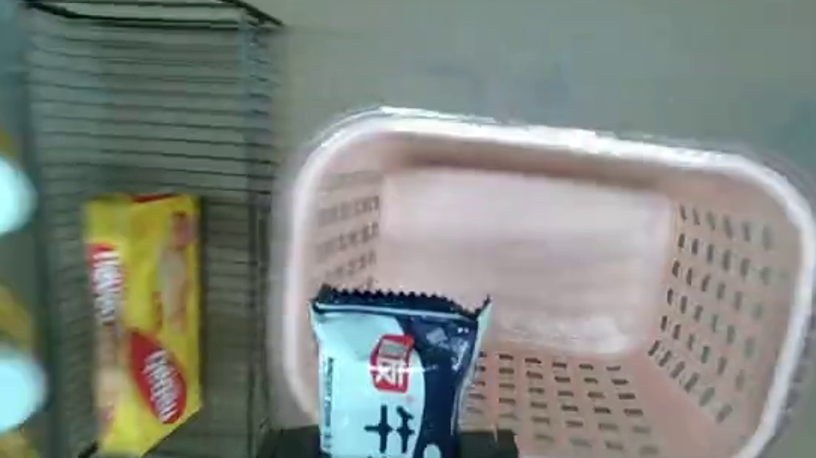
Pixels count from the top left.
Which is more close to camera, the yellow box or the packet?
packet
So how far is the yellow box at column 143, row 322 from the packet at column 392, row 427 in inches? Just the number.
15.4
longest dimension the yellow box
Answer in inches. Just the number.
8.0
